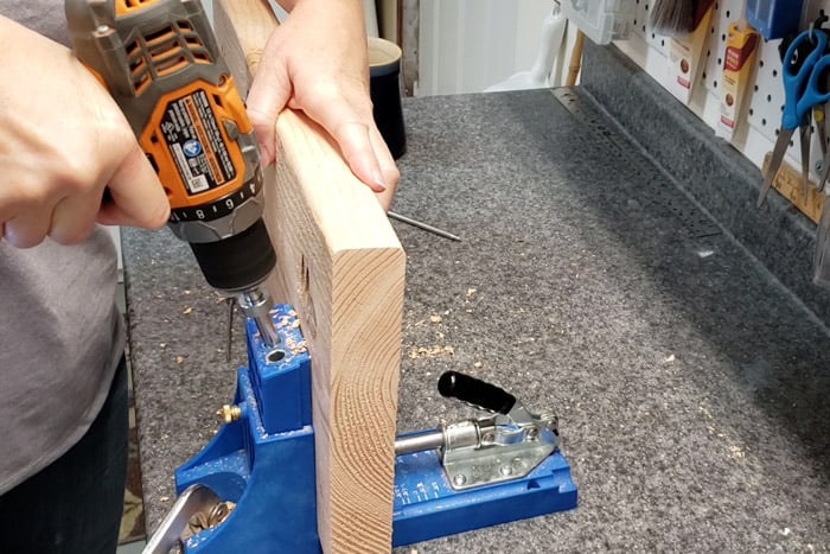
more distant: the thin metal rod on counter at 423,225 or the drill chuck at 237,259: The thin metal rod on counter
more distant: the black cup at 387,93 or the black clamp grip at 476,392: The black cup
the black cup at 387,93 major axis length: 10cm
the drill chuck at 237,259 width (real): 4cm
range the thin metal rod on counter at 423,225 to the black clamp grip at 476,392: 30cm
